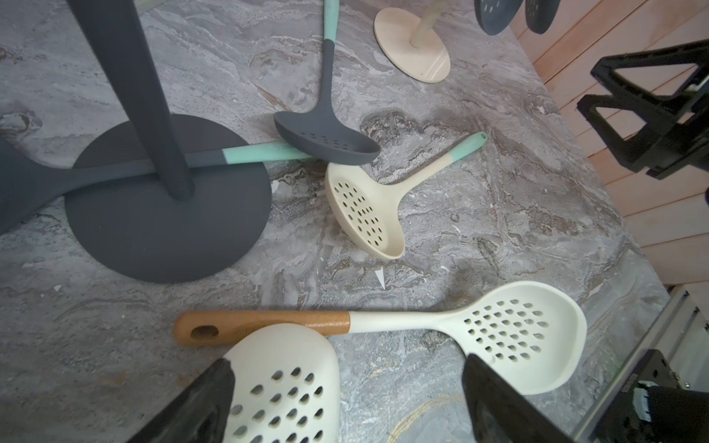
Relative to the TCP, is the cream skimmer bowl near <284, 384> off to the right? -> No.
10 millimetres forward along the gripper axis — would that still leave it short of the cream skimmer bowl near <284, 384>? -> Yes.
